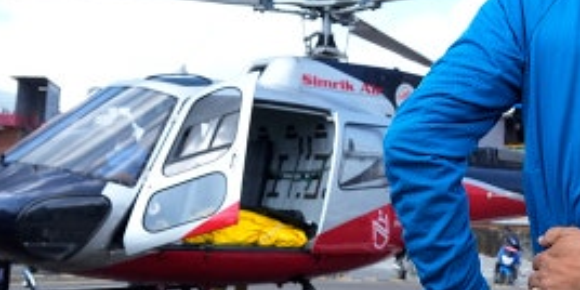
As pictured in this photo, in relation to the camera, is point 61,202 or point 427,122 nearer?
point 427,122

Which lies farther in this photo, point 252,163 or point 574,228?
point 252,163

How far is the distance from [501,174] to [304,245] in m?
2.51

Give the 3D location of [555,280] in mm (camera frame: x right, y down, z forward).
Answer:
(422, 218, 1443)

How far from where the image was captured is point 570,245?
56.4 inches

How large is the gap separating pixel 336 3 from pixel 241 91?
175cm

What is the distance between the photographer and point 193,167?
6996 millimetres

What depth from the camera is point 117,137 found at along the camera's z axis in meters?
7.05

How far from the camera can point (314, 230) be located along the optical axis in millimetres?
7727

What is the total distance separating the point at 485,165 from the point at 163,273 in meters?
3.54

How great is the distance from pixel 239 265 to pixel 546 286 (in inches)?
233

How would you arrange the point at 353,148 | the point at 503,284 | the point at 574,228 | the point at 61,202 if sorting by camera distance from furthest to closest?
the point at 503,284 > the point at 353,148 > the point at 61,202 > the point at 574,228

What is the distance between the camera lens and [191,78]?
744 centimetres

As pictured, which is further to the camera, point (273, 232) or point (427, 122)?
point (273, 232)

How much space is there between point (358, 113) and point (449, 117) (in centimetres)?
651

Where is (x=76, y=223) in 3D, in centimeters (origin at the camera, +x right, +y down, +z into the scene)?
(-139, 52, 651)

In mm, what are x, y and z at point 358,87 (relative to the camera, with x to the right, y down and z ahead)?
(621, -523, 8433)

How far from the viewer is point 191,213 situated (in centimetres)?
691

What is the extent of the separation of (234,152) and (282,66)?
1.13m

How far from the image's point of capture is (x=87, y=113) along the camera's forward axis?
23.8 ft

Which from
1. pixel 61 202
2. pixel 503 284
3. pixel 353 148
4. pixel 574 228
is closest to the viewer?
pixel 574 228

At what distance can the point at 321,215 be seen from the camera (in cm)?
769

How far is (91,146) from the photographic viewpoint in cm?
700
